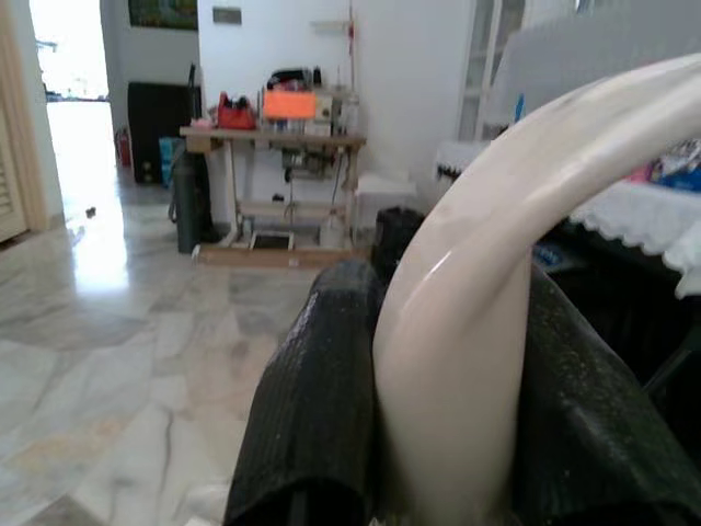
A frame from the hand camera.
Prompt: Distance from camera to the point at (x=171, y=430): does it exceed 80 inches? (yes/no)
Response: No.

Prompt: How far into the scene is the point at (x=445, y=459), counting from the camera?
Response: 2.3 inches.

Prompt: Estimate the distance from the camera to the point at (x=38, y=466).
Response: 40.3 inches.

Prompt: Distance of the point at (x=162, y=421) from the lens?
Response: 46.6 inches.

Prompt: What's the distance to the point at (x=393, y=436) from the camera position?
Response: 2.4 inches.

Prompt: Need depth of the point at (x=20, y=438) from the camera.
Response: 43.2 inches.

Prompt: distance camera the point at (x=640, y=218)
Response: 34.2 inches.

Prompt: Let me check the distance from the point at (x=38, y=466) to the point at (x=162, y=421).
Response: 10.7 inches.

